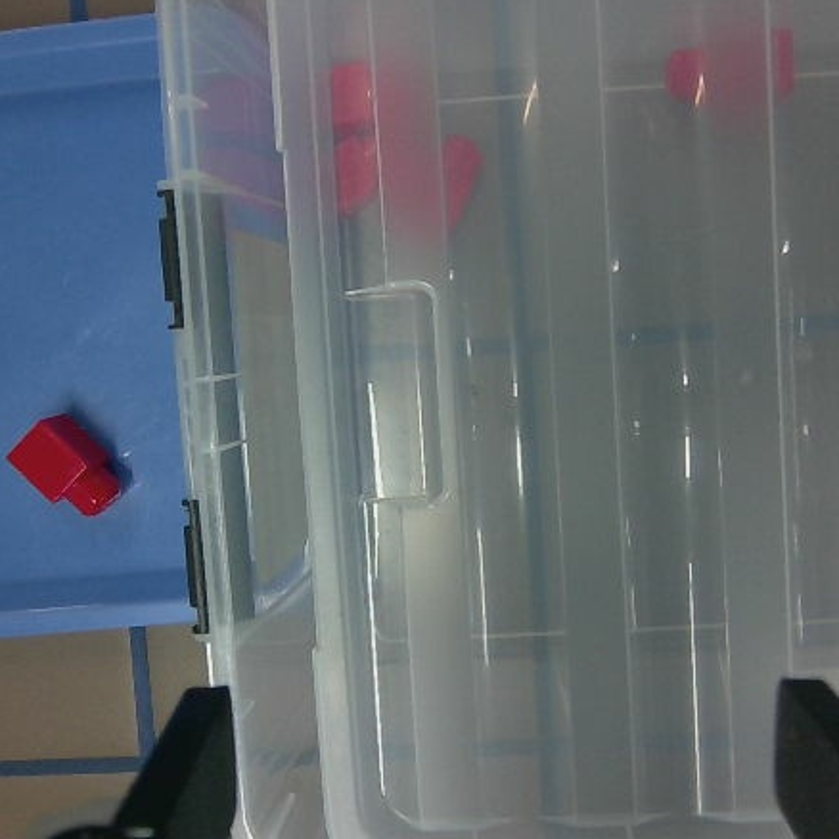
Operator: How wide is the red block at (66,464) from the gripper's point of view?
Robot: I'd say 5.9 cm.
